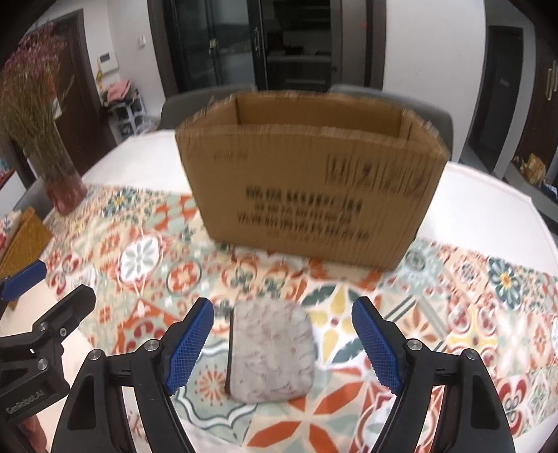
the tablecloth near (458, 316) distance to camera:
0.18 m
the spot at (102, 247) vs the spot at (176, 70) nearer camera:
the spot at (102, 247)
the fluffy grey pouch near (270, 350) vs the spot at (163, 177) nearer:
the fluffy grey pouch near (270, 350)
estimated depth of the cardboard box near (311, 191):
0.18 m
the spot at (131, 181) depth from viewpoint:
0.43 m
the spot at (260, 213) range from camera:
0.21 m
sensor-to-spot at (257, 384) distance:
0.15 m
